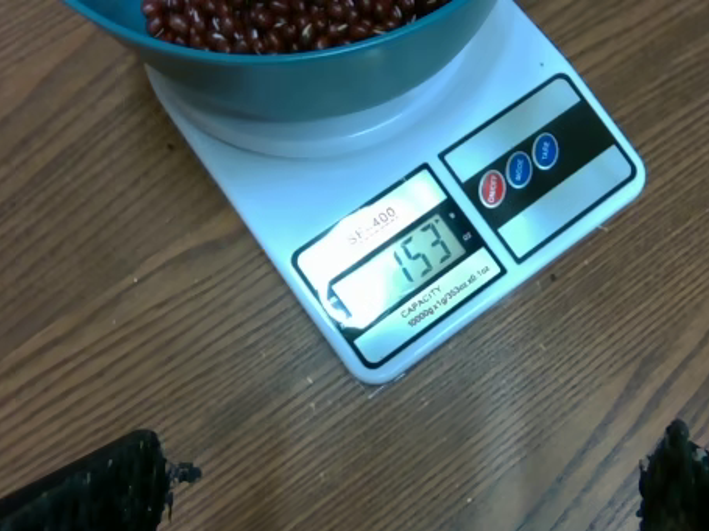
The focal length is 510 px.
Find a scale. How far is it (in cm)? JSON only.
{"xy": [412, 201], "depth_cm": 20.6}
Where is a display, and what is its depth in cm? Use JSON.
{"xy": [409, 262], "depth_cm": 20.3}
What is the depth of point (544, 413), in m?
0.208
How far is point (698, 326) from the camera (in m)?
0.217
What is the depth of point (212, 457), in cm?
20.2
